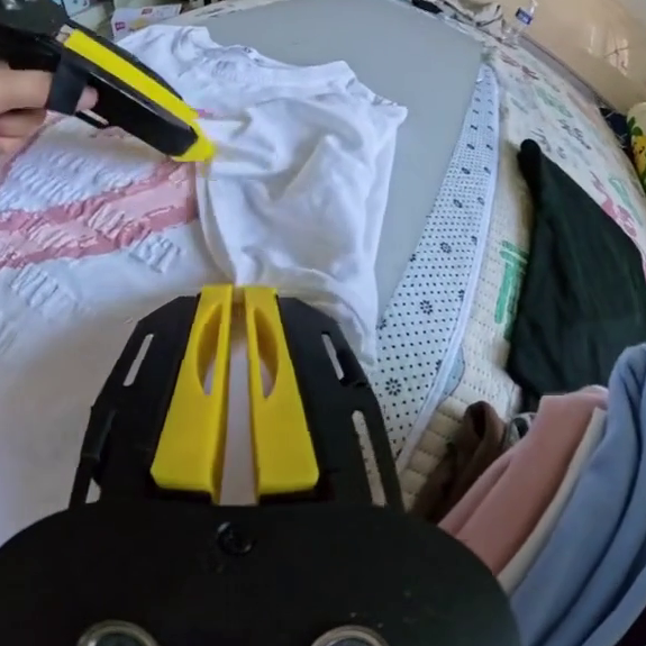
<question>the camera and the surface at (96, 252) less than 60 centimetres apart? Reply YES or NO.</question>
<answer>YES</answer>
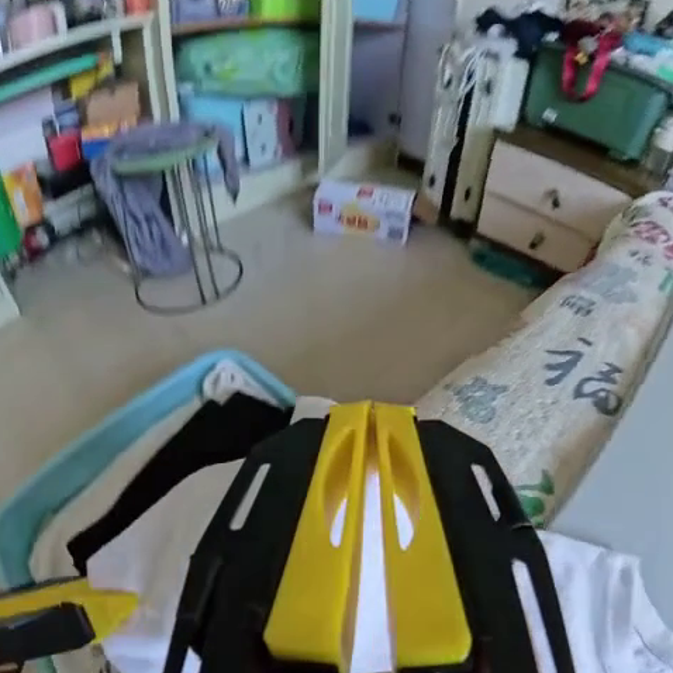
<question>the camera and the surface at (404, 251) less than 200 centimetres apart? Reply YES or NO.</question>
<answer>NO</answer>
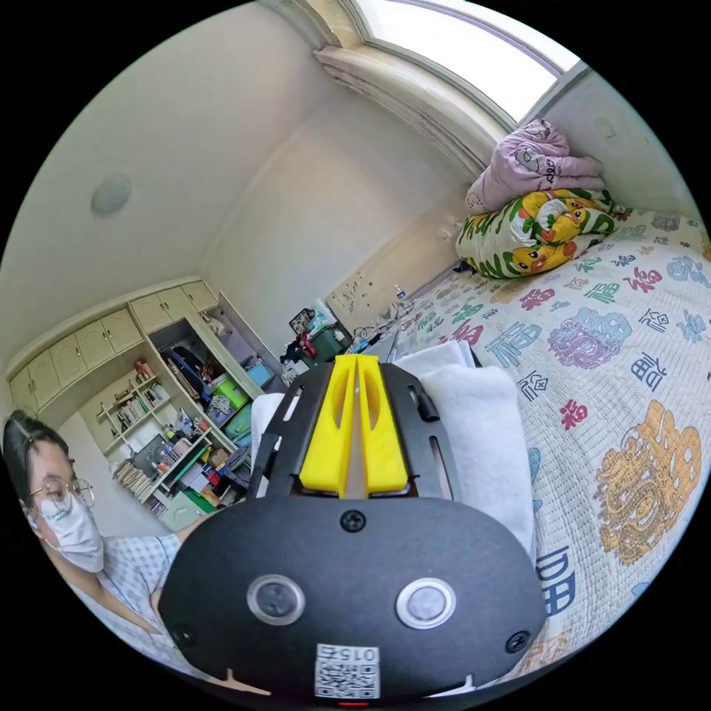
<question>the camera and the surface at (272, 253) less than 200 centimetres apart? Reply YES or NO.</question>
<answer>NO</answer>
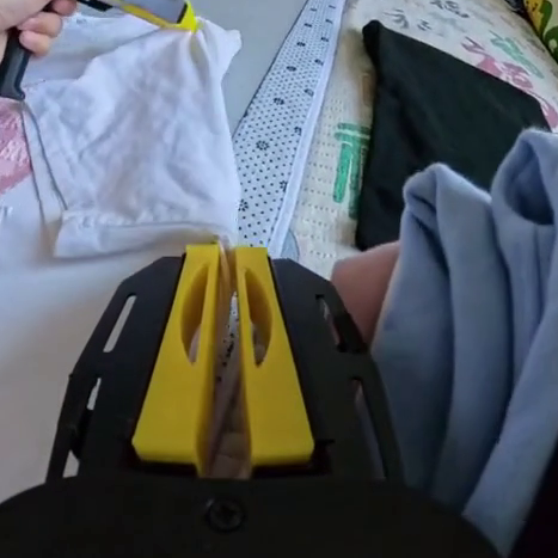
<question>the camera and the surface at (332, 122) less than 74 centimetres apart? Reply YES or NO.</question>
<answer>YES</answer>
